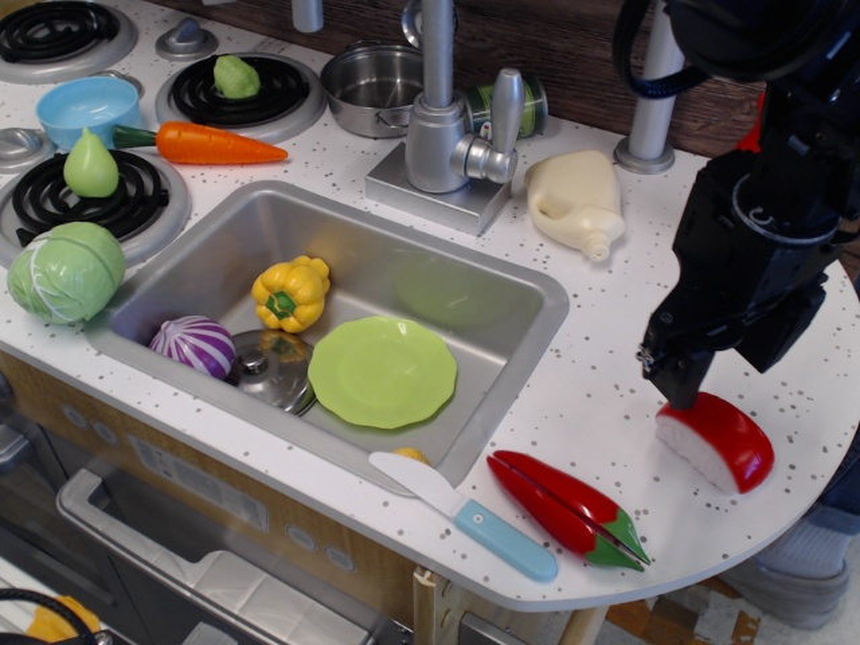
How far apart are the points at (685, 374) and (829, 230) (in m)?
0.082
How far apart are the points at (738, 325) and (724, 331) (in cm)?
0.8
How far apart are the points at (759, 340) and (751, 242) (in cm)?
9.2
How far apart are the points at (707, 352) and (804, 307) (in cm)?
5.7
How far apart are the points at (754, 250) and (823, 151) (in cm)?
5.1
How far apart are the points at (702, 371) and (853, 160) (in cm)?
10.9
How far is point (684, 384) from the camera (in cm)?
35.4
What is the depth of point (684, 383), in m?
0.353
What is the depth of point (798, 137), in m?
0.283
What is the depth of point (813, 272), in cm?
35.1
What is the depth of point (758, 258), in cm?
31.8
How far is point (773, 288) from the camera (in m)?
0.335
